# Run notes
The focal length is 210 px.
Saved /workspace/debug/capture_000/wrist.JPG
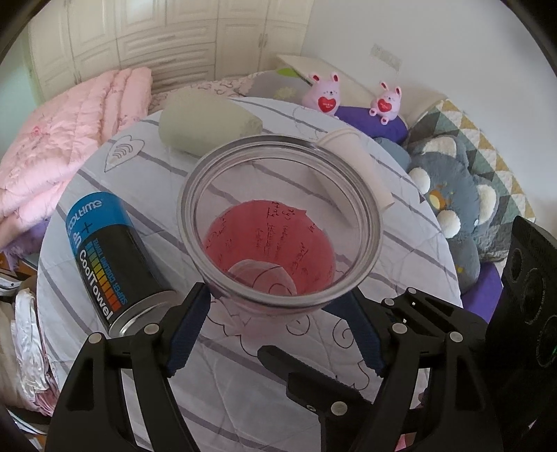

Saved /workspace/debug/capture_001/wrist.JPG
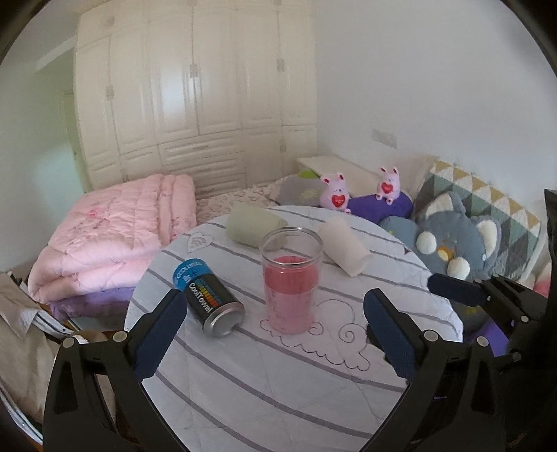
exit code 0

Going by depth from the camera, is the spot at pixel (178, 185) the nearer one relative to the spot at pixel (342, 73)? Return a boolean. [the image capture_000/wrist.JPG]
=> True
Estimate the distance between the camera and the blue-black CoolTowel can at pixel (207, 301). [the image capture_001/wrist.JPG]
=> About 23.9 centimeters
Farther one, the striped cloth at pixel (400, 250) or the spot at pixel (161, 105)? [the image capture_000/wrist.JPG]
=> The spot at pixel (161, 105)
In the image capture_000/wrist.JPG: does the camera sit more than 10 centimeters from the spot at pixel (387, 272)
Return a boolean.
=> True
